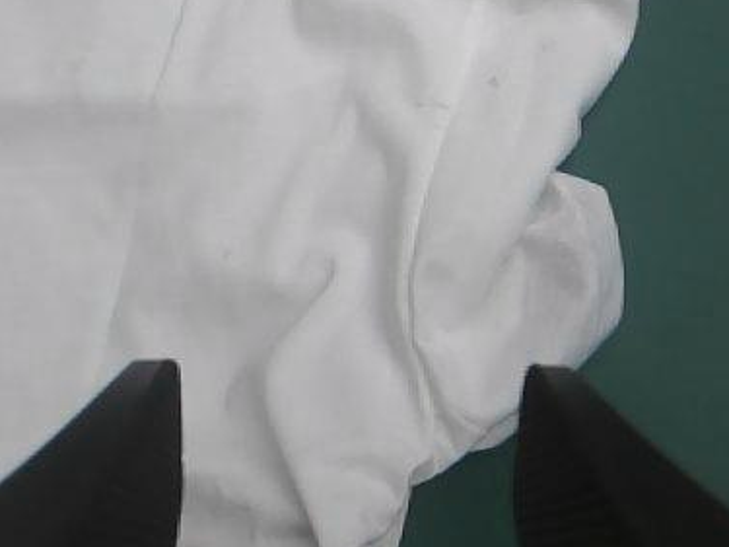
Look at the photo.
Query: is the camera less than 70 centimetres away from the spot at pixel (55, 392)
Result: Yes.
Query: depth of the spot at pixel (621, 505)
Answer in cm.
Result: 8.9 centimetres.
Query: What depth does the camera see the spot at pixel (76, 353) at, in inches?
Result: 14.3 inches.
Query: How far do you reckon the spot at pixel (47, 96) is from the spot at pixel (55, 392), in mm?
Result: 115 millimetres.
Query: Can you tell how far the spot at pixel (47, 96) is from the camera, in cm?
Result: 37.4 centimetres.
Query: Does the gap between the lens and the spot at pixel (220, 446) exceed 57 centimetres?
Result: No.
